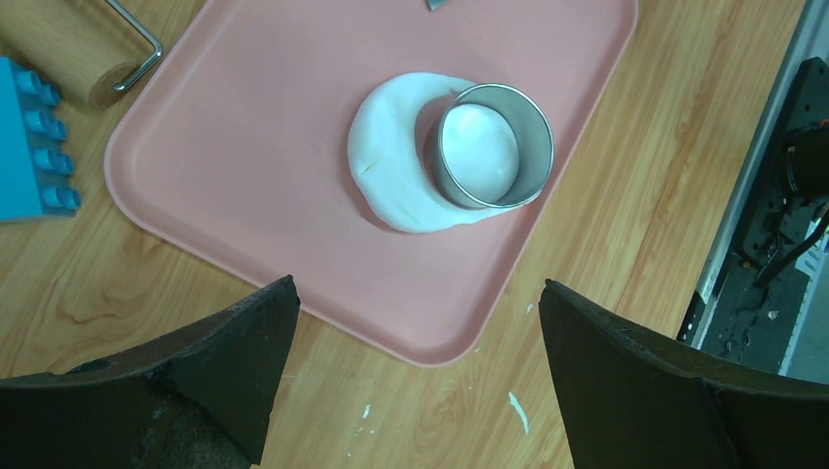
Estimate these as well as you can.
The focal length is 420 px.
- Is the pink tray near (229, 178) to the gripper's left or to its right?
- left
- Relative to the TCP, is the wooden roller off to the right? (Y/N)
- N
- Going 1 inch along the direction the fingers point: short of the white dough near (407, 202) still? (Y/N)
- Y
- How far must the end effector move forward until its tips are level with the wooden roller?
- 4 inches
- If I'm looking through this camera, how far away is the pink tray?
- 9 inches
